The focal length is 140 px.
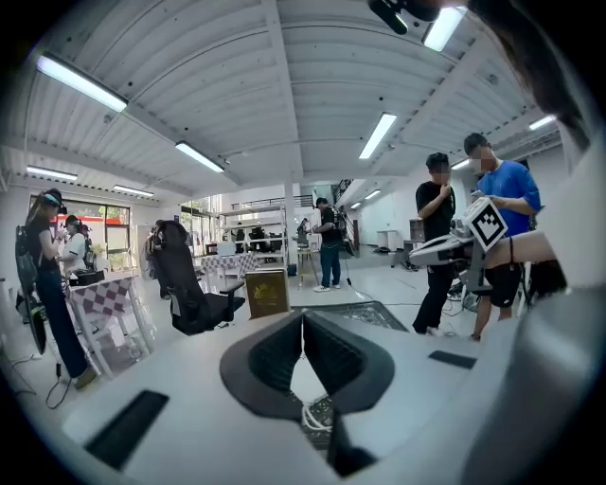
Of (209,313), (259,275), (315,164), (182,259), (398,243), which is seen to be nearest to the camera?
(259,275)

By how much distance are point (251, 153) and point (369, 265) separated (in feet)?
13.852

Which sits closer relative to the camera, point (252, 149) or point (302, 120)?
point (302, 120)

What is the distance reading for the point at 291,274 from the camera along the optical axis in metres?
3.751

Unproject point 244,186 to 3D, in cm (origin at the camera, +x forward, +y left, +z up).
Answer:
(396.2, 168.8, 166.5)

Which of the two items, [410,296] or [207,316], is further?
[410,296]

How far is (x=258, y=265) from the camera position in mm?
2898

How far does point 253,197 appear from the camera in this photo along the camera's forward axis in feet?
16.853

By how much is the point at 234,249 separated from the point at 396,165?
4.573 m

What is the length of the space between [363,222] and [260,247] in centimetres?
498.6

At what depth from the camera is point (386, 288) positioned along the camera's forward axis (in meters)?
2.381

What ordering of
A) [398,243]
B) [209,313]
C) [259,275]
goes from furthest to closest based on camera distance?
[398,243]
[209,313]
[259,275]

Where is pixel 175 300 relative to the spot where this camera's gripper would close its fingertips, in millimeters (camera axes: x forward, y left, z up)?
(667, 899, -368)

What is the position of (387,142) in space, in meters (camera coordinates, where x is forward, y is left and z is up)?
(2.385, -1.829, 2.096)

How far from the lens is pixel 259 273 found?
1.796 feet

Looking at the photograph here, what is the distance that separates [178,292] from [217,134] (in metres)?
2.516

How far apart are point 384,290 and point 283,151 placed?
342.8 centimetres

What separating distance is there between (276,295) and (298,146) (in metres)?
2.700

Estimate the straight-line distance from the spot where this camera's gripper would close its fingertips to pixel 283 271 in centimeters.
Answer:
49.0

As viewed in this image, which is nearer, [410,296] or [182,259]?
[182,259]

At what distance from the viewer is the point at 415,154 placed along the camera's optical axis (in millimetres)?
2657

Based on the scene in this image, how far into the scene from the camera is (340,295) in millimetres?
2357

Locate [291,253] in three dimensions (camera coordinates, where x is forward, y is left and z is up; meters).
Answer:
(3.816, 0.268, -0.319)

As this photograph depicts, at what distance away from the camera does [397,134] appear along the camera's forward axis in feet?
6.921

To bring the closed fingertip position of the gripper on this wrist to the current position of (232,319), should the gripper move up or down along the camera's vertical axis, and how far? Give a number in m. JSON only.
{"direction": "down", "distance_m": 0.592}

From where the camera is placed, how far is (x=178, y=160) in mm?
2238

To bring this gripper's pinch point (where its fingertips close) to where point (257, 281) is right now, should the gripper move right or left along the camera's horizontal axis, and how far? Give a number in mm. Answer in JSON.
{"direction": "left", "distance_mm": 184}
